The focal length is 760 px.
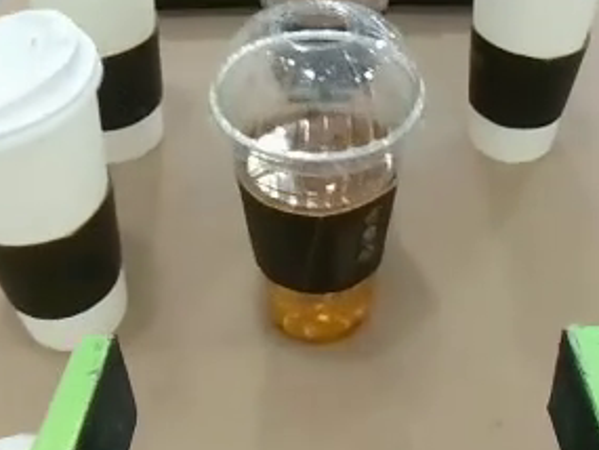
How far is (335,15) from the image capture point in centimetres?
30.1

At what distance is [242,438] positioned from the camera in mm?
361

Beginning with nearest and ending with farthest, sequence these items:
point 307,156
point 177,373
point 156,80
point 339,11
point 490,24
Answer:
point 307,156 < point 339,11 < point 177,373 < point 490,24 < point 156,80

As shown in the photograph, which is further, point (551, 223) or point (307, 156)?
point (551, 223)

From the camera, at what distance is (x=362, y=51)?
0.29 m

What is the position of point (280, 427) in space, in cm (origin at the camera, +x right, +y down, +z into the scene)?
(-1.0, 9.9, 36.5)

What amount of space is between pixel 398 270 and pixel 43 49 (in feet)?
0.77

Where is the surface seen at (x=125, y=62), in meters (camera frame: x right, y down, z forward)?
(-0.107, -0.097, 0.447)

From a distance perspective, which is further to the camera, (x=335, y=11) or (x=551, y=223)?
(x=551, y=223)

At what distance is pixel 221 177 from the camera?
0.49 meters

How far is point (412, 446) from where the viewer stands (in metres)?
0.35

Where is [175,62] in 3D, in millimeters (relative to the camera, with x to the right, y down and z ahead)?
(-100, -128, 591)

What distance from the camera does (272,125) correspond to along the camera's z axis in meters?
0.29

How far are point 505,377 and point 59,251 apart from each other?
9.01 inches

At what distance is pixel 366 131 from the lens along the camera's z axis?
0.29 metres

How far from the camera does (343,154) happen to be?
0.920 ft

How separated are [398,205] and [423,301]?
0.08m

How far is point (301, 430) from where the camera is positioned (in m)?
0.36

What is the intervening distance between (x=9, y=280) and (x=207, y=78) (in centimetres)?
26.8

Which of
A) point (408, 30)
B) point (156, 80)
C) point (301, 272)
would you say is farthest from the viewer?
point (408, 30)

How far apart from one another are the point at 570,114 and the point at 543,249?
0.14 metres
